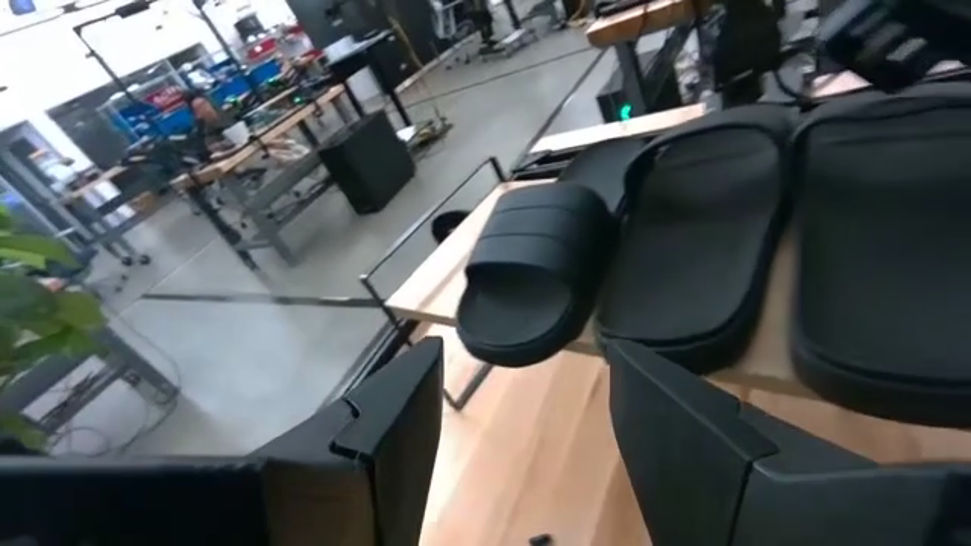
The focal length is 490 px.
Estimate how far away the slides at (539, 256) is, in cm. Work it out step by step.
Real span ≈ 13.0 cm
Edge pixels: (502, 366), (565, 182)
Span in pixels = √((565 − 502)² + (366 − 182)²) = 194 px
Depth = focal length × real span / span in pixels = 490 × 13.0 / 194 = 32.8 cm
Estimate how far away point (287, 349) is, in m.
2.753
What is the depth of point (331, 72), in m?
4.229
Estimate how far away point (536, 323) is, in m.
0.293
